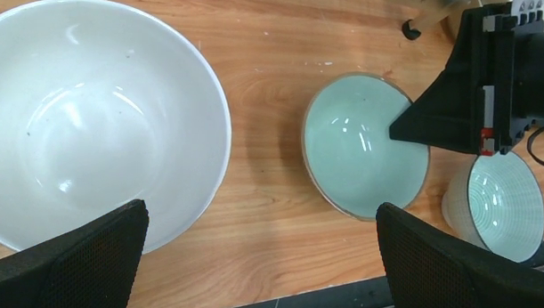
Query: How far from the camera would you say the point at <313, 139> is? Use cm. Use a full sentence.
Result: Looking through the camera, the point at <313, 139> is about 30.1 cm away.
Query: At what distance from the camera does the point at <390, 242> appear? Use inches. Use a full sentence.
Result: The range from the camera to the point at <390, 242> is 5.3 in.
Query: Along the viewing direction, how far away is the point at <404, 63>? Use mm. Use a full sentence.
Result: The camera is separated from the point at <404, 63> by 435 mm.
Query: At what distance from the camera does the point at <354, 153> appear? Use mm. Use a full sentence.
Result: The camera is separated from the point at <354, 153> by 322 mm.
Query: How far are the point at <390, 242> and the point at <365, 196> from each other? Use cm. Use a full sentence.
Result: Measured in 3D, the distance from the point at <390, 242> to the point at <365, 196> is 17.8 cm.
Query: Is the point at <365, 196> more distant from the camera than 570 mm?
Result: no
